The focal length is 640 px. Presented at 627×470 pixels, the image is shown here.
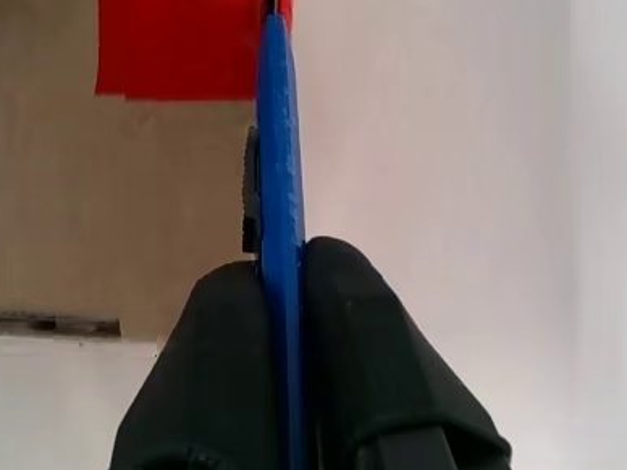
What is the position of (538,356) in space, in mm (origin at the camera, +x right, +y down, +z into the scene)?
(63, 34, 184)

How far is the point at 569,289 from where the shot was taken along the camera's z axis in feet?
0.60

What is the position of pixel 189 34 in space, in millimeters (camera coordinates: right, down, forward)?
(-23, -38, 116)

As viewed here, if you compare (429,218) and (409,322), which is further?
(429,218)

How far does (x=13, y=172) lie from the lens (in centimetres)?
11.6

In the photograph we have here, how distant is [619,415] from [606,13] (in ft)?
0.37

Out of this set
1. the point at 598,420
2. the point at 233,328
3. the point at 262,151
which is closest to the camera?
the point at 233,328

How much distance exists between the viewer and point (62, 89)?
117 millimetres

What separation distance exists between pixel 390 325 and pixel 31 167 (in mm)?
81

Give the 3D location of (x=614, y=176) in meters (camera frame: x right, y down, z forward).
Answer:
(0.084, -0.017, 0.185)

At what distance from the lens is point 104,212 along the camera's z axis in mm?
115

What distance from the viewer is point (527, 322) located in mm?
184

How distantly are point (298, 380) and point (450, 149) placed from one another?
0.13 meters

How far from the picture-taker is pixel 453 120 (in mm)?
187

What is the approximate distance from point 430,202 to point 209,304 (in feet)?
0.41

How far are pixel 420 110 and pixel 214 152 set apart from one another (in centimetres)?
9.0

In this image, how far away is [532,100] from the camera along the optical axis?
18.7 cm

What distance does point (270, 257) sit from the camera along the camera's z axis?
0.263ft

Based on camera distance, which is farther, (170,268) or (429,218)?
(429,218)

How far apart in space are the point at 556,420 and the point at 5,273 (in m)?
0.15

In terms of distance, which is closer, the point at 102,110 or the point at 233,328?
the point at 233,328

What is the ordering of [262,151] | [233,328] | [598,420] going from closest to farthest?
[233,328] → [262,151] → [598,420]

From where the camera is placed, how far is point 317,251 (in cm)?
8.2
